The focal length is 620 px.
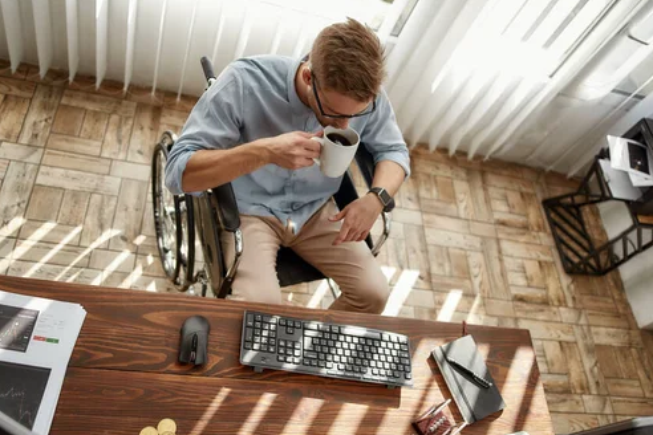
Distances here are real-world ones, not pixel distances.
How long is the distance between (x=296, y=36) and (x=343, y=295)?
1256 mm

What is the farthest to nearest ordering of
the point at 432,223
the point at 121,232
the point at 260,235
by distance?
the point at 432,223
the point at 121,232
the point at 260,235

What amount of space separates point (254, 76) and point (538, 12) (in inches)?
57.2

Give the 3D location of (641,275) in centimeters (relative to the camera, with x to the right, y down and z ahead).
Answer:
(152, 28, 300)

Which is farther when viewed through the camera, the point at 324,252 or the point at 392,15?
the point at 392,15

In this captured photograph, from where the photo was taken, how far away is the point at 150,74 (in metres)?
2.89

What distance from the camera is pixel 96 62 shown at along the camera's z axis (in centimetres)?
279

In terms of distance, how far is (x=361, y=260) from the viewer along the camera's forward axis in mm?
1943

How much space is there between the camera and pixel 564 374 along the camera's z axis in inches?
106

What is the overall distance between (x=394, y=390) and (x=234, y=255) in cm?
58

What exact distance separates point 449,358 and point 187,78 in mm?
1926

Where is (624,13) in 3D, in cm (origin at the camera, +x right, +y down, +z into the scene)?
(124, -85, 257)

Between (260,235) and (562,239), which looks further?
(562,239)

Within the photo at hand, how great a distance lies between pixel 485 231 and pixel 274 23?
142 cm

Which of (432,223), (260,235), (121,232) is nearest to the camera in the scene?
(260,235)

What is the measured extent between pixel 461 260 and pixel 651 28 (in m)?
1.30

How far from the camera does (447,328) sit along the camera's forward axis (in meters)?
1.63

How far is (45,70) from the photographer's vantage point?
9.03 feet

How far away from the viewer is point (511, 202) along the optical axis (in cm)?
323

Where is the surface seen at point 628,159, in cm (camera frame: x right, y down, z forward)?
(133, -25, 272)

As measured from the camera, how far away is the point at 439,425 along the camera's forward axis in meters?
1.44

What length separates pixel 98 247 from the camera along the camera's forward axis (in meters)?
2.41

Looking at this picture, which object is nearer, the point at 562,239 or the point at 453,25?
the point at 453,25
